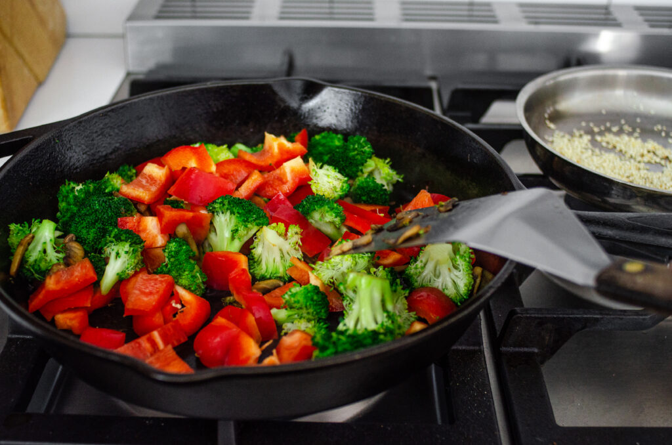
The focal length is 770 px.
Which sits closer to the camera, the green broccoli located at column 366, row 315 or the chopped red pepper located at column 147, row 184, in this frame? the green broccoli
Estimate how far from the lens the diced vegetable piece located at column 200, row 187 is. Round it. 45 cm
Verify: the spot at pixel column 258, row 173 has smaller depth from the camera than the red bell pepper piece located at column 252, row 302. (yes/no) no
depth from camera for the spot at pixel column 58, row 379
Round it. 40 cm
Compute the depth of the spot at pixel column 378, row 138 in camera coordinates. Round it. 50 cm
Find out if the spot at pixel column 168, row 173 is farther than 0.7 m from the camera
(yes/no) no
